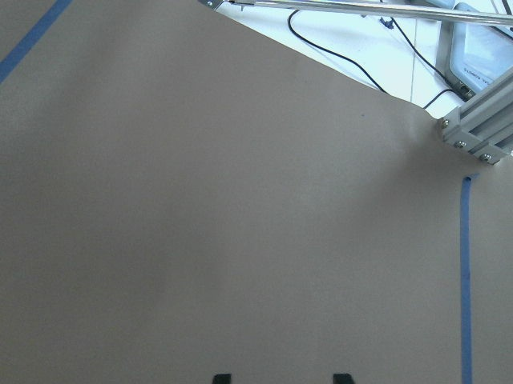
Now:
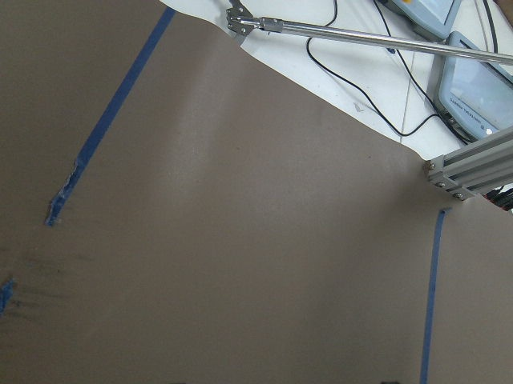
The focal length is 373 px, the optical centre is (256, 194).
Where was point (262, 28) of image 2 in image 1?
[232, 1]
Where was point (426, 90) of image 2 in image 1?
[434, 64]
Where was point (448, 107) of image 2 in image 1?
[463, 78]
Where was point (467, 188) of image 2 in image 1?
[496, 145]
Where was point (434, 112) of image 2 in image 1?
[447, 87]
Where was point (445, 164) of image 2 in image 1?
[462, 116]
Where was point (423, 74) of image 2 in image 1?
[430, 49]
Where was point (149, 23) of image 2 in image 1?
out of view
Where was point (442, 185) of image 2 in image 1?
[463, 144]
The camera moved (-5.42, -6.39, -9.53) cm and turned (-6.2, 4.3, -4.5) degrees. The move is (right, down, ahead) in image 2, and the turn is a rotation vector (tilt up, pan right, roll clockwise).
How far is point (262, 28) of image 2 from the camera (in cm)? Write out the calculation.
Same point in image 1: (232, 1)
Lens distortion: small
Corrected for the turn = (232, 1) rotated by (6.2, -4.3, 4.5) degrees = (219, -57)
Shift in y = -57 - 28 = -85 px
Pixels from centre = -57 - 194 = -251 px
Depth = (focal length · move down - pixels from centre · move ahead) / shift = (373 · (-6.39) - (-251) · (-9.53)) / (-85) = (-2383.47 - 2392.03) / (-85) = -4775.5 / (-85) = 56.2 cm
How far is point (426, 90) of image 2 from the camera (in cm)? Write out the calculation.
Same point in image 1: (434, 64)
Lens distortion: small
Corrected for the turn = (434, 64) rotated by (6.2, -4.3, 4.5) degrees = (419, 36)
Shift in y = 36 - 90 = -54 px
Pixels from centre = 36 - 194 = -158 px
Depth = (focal length · move down - pixels from centre · move ahead) / shift = (373 · (-6.39) - (-158) · (-9.53)) / (-54) = (-2383.47 - 1505.74) / (-54) = -3889.21 / (-54) = 72.0 cm
